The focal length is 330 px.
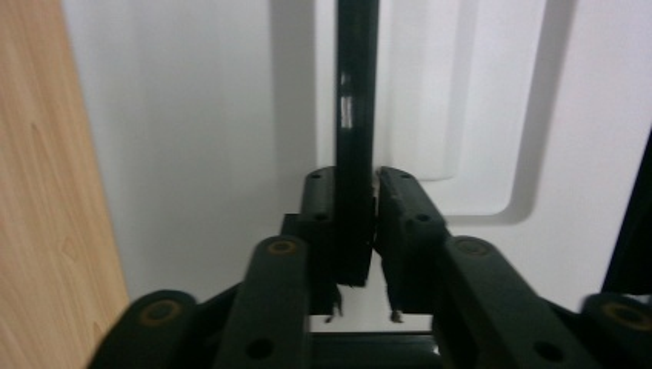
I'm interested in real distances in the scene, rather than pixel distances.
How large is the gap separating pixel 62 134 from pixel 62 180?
37 millimetres

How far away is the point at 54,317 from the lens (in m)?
0.294

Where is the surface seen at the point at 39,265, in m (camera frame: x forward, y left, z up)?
(0.277, 0.240, -0.067)

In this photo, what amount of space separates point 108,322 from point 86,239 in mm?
83

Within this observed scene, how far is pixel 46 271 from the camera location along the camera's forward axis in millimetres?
279

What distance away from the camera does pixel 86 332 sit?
30.0cm

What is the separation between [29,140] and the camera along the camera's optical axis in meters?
0.245

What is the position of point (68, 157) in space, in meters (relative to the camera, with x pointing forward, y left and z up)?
(0.249, 0.194, 0.021)

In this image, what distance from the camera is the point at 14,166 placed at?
25.1cm

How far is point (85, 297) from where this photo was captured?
0.945 feet

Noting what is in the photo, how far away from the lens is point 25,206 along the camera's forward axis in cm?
26.1

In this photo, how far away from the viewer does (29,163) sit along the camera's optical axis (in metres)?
0.250

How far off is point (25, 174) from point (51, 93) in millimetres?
70

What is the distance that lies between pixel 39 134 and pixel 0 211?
0.076 meters

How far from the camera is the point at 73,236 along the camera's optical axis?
0.269 metres

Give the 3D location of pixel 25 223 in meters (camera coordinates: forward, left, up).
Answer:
(0.265, 0.241, -0.031)

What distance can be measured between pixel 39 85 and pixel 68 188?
76 millimetres
